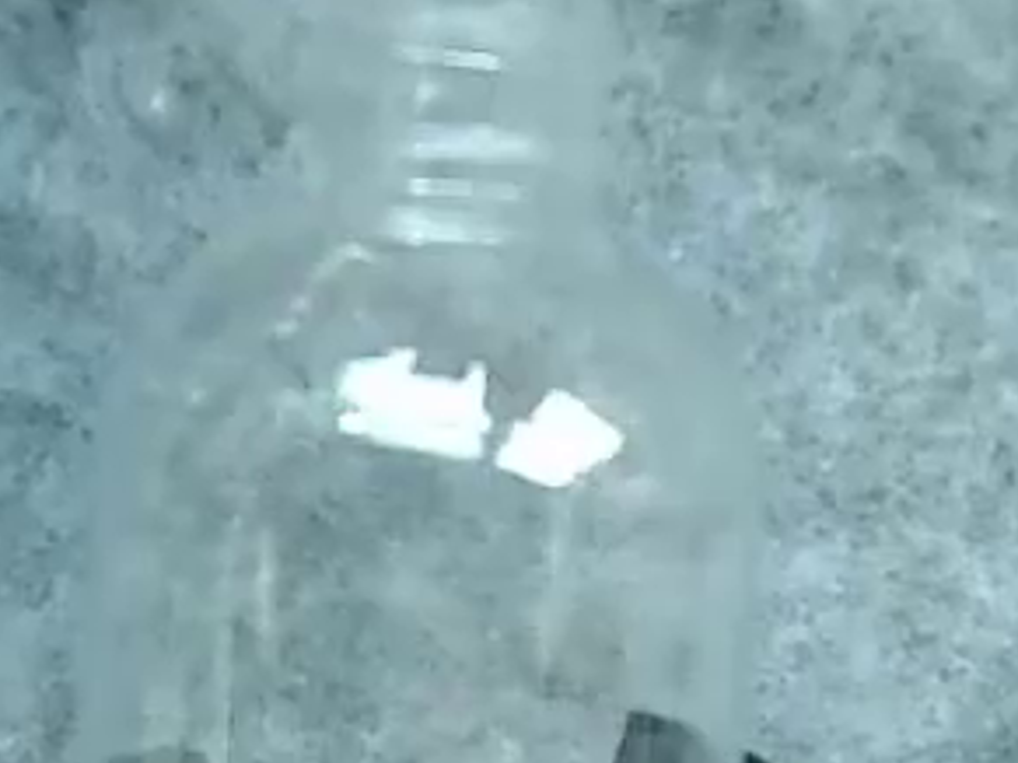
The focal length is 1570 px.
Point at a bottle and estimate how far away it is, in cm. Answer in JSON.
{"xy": [411, 722], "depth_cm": 12.9}
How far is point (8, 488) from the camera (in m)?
0.14
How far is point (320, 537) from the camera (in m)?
0.13
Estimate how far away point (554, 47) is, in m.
0.13
